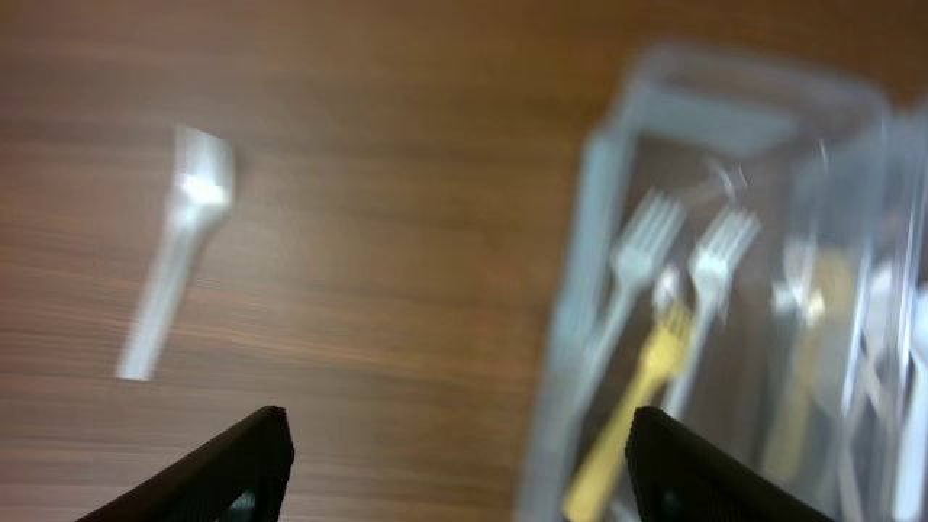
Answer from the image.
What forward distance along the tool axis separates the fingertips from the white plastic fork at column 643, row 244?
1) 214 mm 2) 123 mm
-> 1) 214 mm
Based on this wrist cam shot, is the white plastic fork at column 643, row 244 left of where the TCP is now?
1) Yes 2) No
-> 2) No
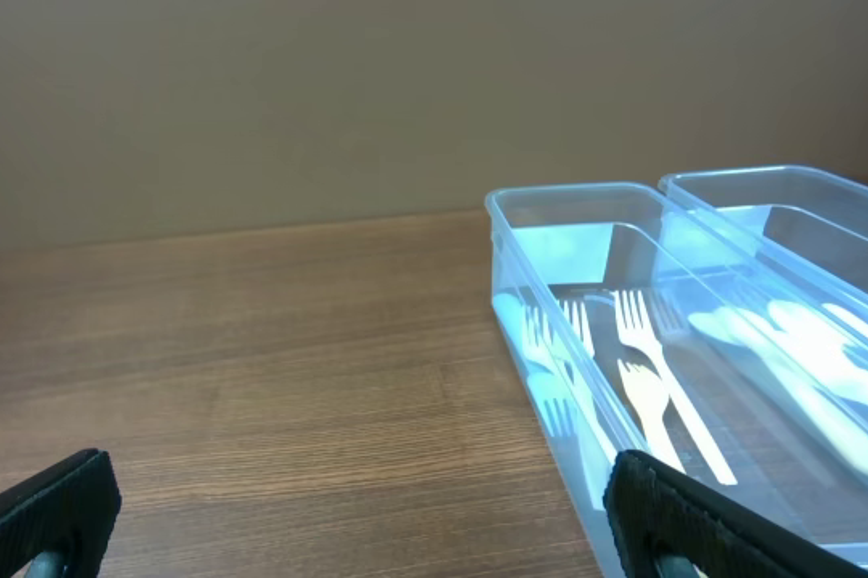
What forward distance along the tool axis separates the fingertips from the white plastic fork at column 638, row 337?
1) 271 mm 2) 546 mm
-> 1) 271 mm
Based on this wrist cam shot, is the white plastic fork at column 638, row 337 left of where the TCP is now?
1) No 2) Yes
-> 1) No
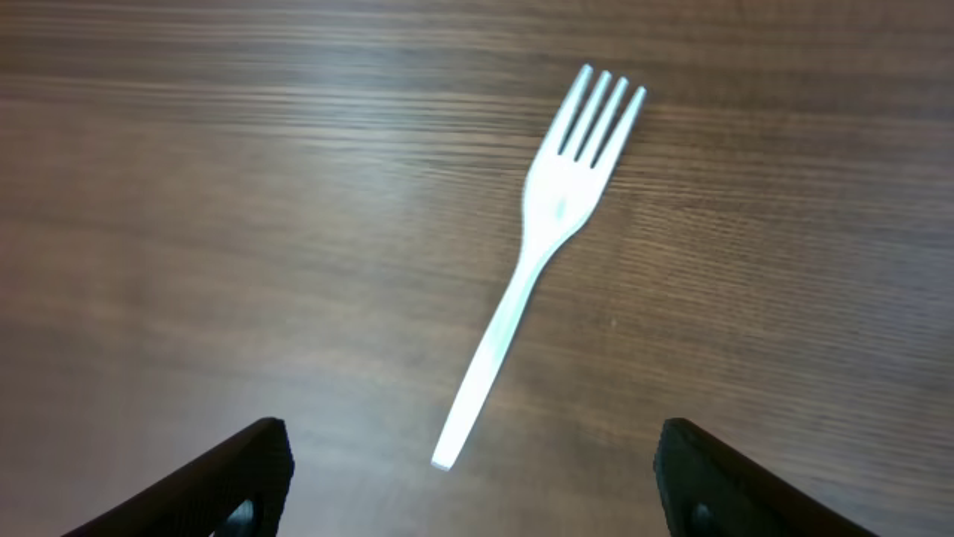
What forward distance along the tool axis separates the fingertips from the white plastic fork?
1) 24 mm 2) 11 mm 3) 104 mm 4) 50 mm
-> 3) 104 mm
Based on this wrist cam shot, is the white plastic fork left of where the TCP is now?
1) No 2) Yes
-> 1) No
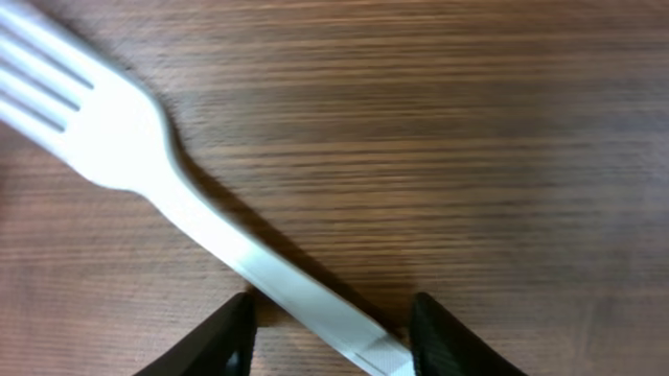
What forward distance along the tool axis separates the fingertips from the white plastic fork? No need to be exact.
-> 18 mm.
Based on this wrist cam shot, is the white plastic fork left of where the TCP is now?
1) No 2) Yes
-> 2) Yes
